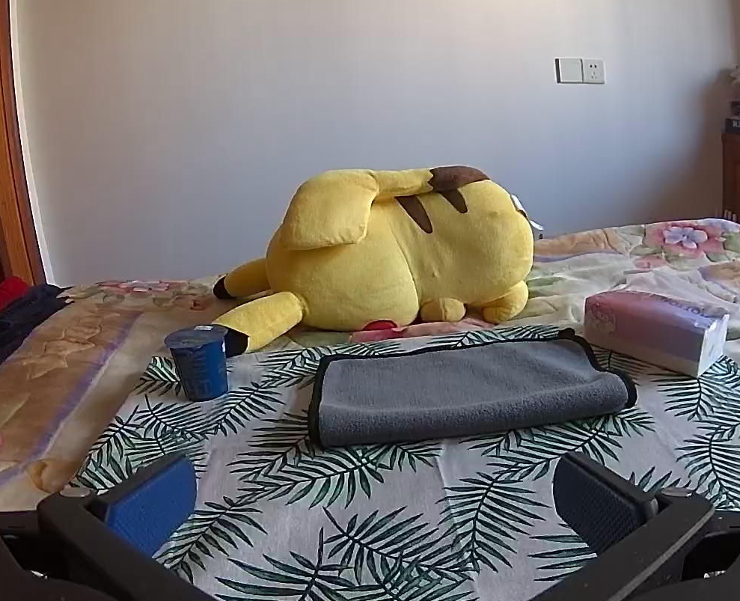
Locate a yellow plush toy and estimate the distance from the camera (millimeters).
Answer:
(396, 274), 752 millimeters

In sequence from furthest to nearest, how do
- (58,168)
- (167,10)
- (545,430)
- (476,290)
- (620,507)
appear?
(58,168)
(167,10)
(476,290)
(545,430)
(620,507)

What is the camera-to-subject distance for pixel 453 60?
1634 mm

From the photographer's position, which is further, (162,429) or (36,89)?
(36,89)

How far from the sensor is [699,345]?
1.625 feet

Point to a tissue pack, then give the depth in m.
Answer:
(658,328), 0.534 m

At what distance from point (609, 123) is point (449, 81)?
1.841 feet

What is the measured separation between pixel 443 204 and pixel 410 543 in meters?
0.530

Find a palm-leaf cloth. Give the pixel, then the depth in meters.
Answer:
[373,491], 0.397 meters

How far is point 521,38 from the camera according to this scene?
1610mm

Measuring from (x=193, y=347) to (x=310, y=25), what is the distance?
138.7cm

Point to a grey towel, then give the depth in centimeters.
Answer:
(467, 393), 51.0 centimeters

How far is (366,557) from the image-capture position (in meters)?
0.331

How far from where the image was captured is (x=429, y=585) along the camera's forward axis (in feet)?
0.985

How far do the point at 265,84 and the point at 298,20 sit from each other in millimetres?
232

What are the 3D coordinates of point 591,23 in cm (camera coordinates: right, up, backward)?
(72.8, 93.0, -158.8)

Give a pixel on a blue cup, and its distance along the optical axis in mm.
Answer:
(200,363), 549 mm

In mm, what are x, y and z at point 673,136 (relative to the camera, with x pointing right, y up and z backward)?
(1060, 589, -1692)

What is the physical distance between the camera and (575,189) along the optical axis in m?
1.762

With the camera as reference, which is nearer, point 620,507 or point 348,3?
point 620,507

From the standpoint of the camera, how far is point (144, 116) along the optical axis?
5.427ft

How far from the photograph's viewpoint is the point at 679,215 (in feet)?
5.824
